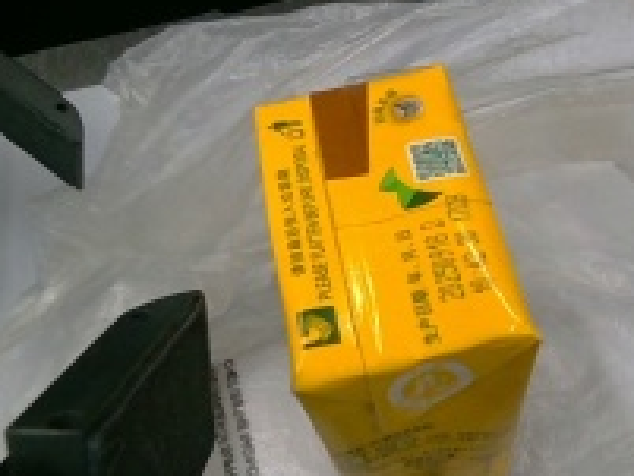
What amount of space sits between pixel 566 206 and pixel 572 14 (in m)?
0.080

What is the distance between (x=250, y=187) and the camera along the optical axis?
6.87 inches

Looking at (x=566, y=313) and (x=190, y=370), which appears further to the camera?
(x=566, y=313)

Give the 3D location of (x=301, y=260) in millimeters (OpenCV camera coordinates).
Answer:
(-2, 4, 119)

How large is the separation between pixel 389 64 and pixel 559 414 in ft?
0.391

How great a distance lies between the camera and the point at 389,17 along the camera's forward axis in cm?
14.9

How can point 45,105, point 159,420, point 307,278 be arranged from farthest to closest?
point 45,105 > point 307,278 > point 159,420

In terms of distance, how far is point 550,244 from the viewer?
0.211 metres

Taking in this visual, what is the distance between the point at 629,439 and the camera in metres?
0.191

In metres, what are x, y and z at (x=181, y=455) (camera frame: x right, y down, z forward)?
(-0.016, 0.027, 0.084)

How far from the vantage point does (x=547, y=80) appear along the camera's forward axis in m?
0.151

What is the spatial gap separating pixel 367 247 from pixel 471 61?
0.192 feet

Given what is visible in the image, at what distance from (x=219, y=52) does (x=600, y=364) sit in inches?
5.68

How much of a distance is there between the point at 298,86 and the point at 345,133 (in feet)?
0.077

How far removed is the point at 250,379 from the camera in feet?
0.735

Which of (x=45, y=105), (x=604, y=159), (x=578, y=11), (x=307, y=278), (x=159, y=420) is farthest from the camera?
(x=45, y=105)

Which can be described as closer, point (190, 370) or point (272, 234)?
point (190, 370)

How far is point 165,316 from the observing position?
0.088m

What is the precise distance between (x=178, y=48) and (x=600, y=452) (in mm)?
158

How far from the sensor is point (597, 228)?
0.672 feet

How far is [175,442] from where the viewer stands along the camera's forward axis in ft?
0.268

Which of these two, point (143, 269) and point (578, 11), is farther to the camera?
point (143, 269)

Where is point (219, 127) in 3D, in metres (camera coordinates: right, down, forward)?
(-0.021, -0.025, 0.160)
